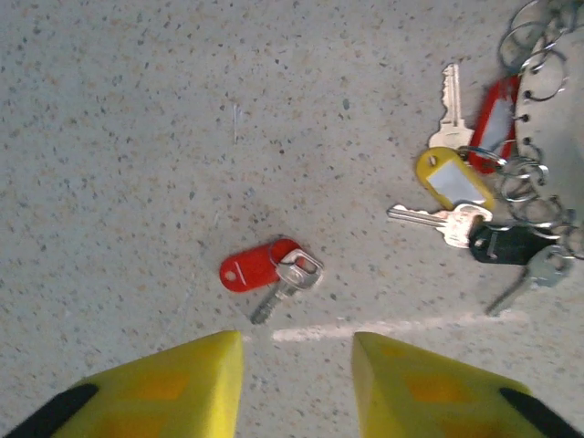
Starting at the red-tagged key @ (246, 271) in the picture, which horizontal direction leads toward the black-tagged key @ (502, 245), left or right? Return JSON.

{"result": "right"}

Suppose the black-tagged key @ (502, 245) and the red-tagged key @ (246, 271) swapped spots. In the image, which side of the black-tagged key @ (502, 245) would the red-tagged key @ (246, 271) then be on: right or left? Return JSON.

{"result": "right"}

